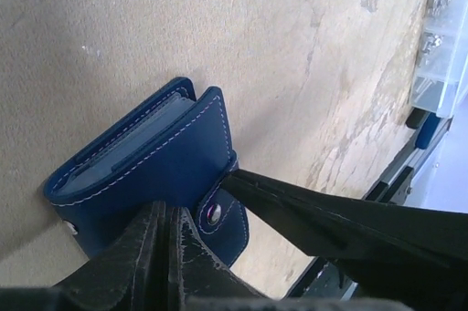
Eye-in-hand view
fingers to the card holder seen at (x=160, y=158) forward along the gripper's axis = 10 mm
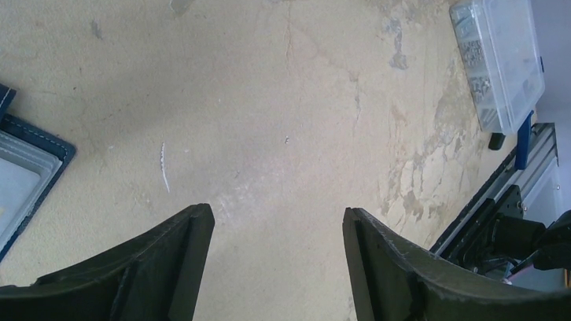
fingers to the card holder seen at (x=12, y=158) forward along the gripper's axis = 39 mm
